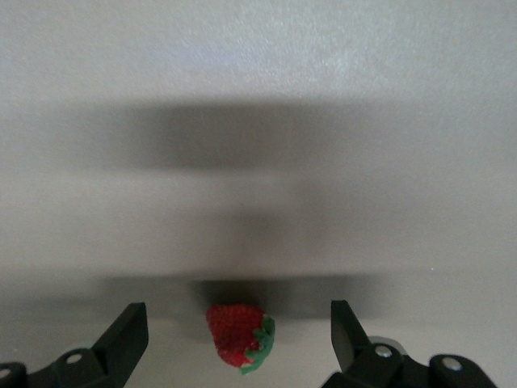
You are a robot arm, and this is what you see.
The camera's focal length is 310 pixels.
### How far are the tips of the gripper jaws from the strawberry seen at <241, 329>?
approximately 1.3 centimeters

